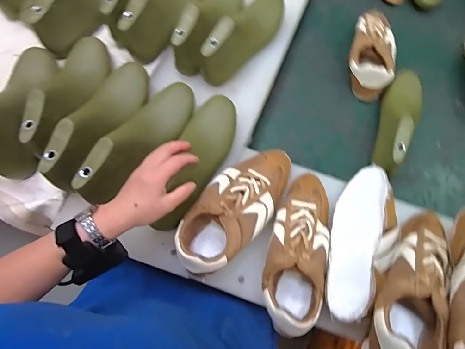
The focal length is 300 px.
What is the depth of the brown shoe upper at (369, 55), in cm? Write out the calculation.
Edges: (375, 10), (369, 102)
Actual size: about 20.5 cm
Size in pixels = sqrt((375 - 369)^2 + (102 - 10)^2) = 92 px
Distance from the camera = focal length * actual size / size in pixels = 300 * 20.5 / 92 = 66.8 cm
